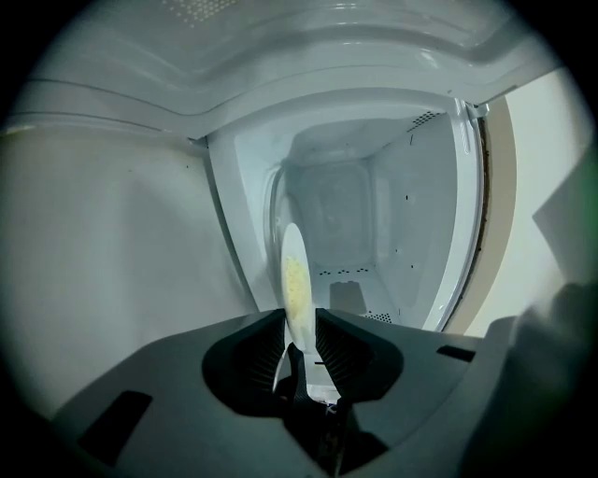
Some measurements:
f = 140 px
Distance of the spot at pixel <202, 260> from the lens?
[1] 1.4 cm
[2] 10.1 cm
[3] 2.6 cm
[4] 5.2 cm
2
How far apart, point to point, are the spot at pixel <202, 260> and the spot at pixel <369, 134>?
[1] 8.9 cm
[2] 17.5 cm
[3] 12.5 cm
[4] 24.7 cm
4
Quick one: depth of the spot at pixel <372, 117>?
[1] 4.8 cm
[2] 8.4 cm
2
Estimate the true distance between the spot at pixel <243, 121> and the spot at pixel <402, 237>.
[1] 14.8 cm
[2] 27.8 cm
2
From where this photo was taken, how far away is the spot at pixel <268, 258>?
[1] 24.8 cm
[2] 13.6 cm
2
